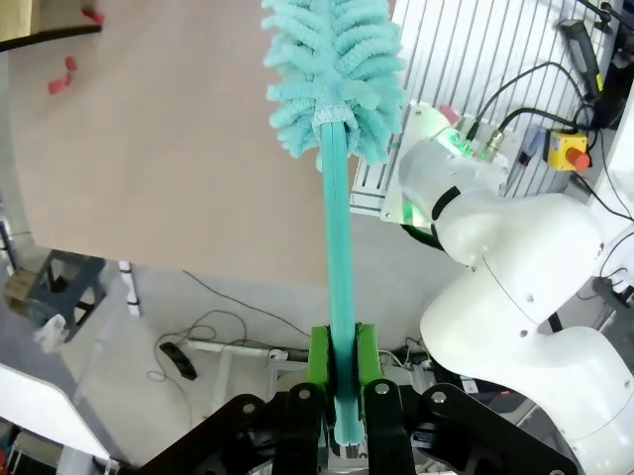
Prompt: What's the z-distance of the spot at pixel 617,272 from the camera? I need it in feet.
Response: approx. 2.2ft

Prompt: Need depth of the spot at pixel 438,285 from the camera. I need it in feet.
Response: approx. 5.8ft

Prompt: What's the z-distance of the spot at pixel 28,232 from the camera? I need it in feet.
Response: approx. 5.2ft

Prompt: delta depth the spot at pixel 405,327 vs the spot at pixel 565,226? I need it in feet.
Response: approx. 5.3ft

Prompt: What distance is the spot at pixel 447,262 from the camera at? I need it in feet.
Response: approx. 5.5ft

